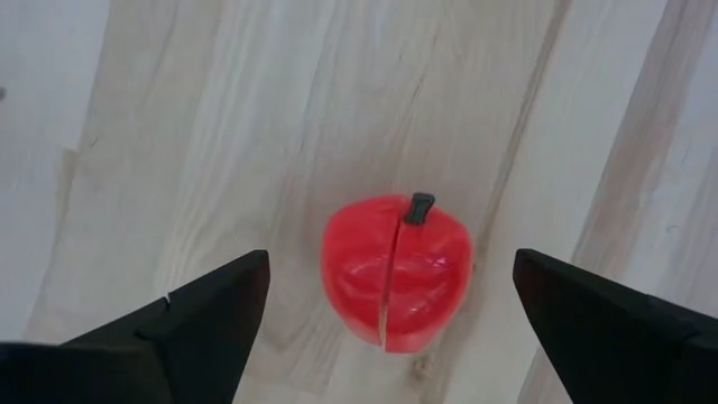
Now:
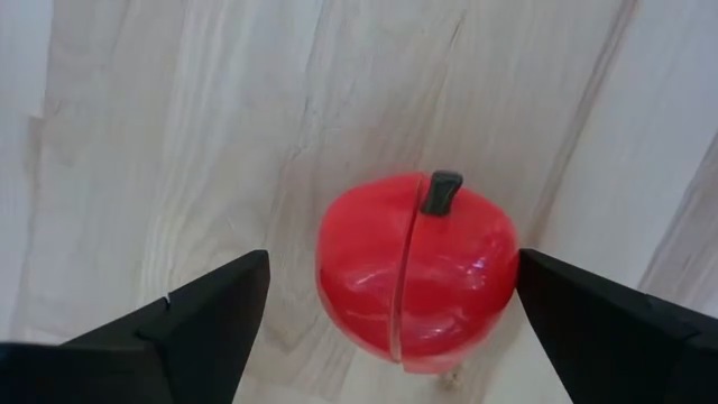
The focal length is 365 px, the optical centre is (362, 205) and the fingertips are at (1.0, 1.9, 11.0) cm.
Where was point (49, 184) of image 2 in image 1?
[78, 205]
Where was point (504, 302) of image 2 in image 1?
[461, 290]
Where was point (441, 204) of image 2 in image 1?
[419, 216]
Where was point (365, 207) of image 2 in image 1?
[359, 217]
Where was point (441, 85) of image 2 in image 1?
[407, 128]
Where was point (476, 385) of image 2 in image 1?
[441, 375]
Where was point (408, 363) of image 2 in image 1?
[391, 340]
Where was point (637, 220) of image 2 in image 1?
[558, 229]
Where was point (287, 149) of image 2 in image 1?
[286, 177]
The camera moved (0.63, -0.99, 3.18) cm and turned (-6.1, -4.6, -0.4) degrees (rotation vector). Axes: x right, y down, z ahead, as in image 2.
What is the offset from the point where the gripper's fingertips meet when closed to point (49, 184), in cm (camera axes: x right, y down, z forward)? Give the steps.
Match in image 1: (78, 205)
Lens distortion: small
With the camera's turn undone = (78, 205) rotated by (6.1, 4.6, 0.4) degrees = (121, 165)
Shift in x = 121 − 49 = 72 px
Pixels from centre = 121 − 362 = -241 px
Depth = (focal length × move right − pixels from centre × move ahead) / shift = (365 × 0.63 − (-241) × 3.18) / 72 = (229.95 − (-766.38)) / 72 = 996.33 / 72 = 13.8 cm
Right of the camera ≈ -12.0 cm
Down from the camera ≈ -0.8 cm
Offset = (right, down, depth) − fingertips = (-12.0, -0.8, 13.8) − (1.0, 1.9, 11.0) = (-13.0, -2.7, 2.8) cm
Between the fingers? no
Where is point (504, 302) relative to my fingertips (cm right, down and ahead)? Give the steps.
Match in image 1: (461, 290)
Lens distortion: small
With the camera's turn undone = (461, 290) rotated by (6.1, 4.6, 0.4) degrees = (491, 252)
Shift in y = 252 − 302 = -50 px
Pixels from centre = 252 − 205 = 47 px
Depth = (focal length × move down − pixels from centre × move ahead) / shift = (365 × (-0.99) − 47 × 3.18) / (-50) = (-361.35 − 149.46) / (-50) = -510.81 / (-50) = 10.2 cm
Right of the camera = (x − centre x) × depth / focal length = (504 − 362) × 10.2 / 365 = 4.0 cm
Down from the camera = (y − centre y) × depth / focal length = (302 − 205) × 10.2 / 365 = 2.7 cm
Offset = (right, down, depth) − fingertips = (4.0, 2.7, 10.2) − (1.0, 1.9, 11.0) = (3.0, 0.8, -0.8) cm
Between the fingers? maybe
